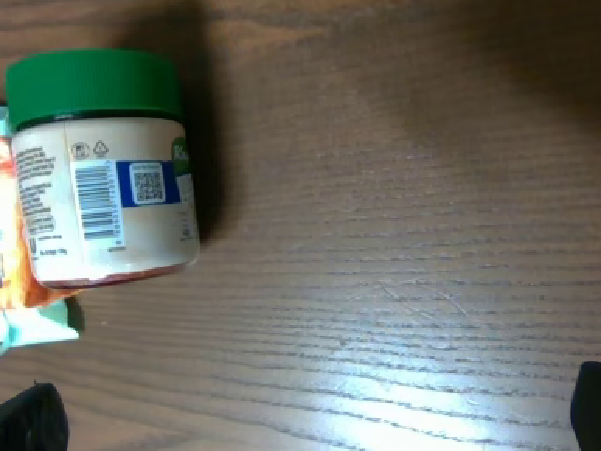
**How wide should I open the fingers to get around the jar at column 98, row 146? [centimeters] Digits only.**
6.2

